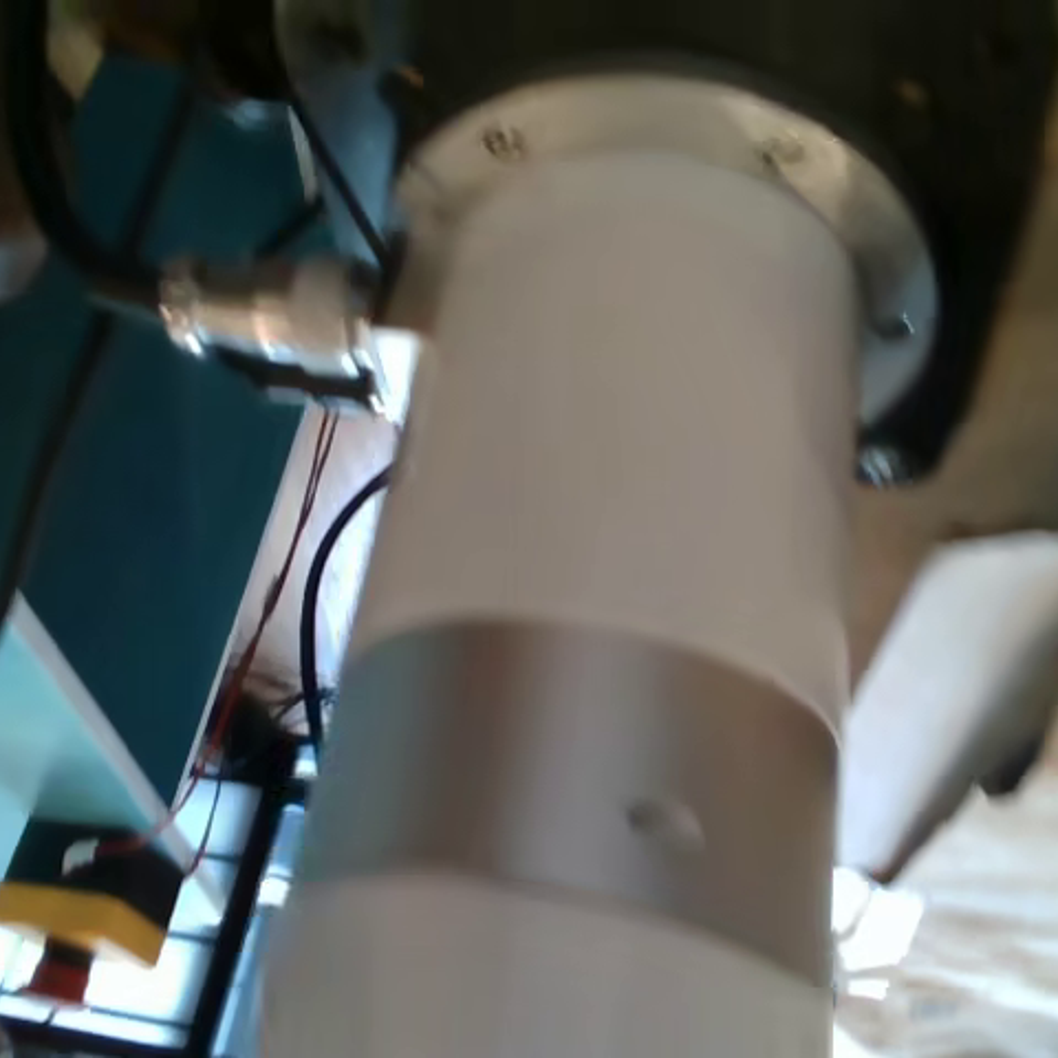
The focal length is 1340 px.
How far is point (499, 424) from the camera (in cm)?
23.2
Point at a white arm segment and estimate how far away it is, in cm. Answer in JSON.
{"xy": [613, 662], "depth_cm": 20.2}
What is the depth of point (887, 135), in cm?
26.1
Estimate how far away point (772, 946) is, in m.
0.191
